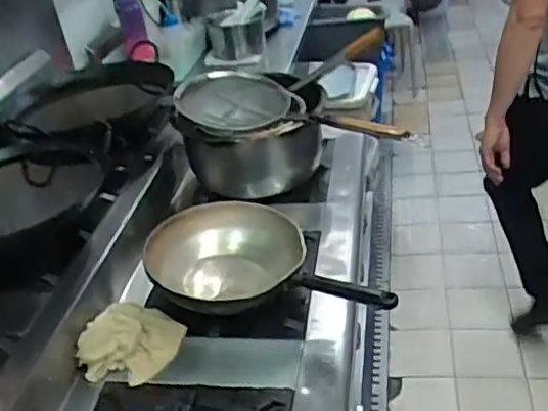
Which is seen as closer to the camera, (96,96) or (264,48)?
(96,96)

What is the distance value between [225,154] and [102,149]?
297 millimetres

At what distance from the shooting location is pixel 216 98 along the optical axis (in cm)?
146.8

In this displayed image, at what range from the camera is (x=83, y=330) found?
1066 mm

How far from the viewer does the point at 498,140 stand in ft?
5.688

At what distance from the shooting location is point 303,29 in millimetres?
2629

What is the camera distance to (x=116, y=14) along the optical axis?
2086 mm

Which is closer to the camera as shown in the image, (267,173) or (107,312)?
(107,312)

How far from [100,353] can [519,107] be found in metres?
1.339

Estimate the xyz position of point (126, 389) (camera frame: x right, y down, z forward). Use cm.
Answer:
(-23.9, 29.7, 100.1)

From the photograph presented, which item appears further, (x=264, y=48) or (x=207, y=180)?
(x=264, y=48)

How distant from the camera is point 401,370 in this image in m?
2.217

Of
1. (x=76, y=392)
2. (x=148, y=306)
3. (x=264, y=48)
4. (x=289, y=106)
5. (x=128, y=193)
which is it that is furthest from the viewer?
(x=264, y=48)

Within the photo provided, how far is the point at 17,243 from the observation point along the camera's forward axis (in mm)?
1066

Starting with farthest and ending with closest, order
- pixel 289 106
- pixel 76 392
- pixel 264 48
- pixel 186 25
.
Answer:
1. pixel 264 48
2. pixel 186 25
3. pixel 289 106
4. pixel 76 392

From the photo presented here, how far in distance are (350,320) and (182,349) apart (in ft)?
0.975

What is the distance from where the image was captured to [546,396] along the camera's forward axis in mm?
2024

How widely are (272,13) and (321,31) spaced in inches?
12.19

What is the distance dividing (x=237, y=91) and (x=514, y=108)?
846 mm

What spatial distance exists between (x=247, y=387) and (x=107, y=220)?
533 mm

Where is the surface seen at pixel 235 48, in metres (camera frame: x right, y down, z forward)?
(-0.135, -0.553, 2.178)

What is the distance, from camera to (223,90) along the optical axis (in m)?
1.481

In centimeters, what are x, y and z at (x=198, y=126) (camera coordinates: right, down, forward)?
(-17.0, -17.9, 140.0)
